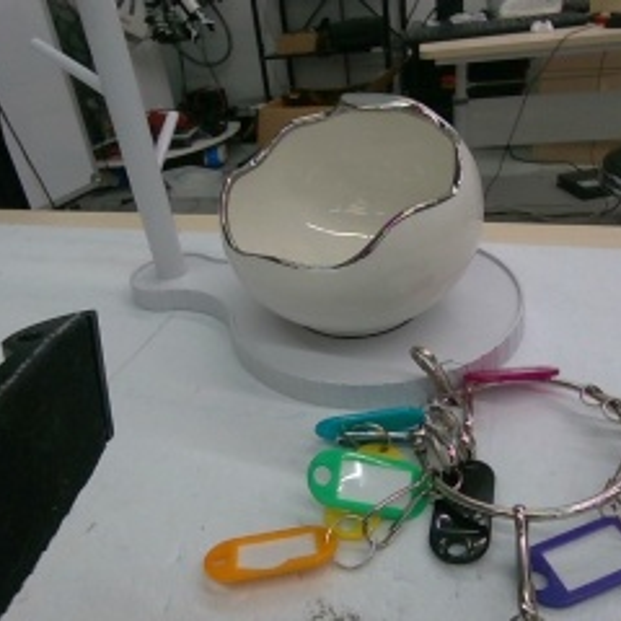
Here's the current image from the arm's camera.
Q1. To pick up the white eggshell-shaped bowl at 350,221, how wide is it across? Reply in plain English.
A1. Just about 12.2 cm.

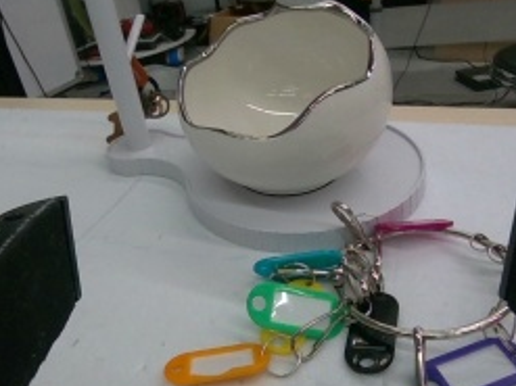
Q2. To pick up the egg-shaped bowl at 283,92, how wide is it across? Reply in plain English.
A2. Just about 12.5 cm.

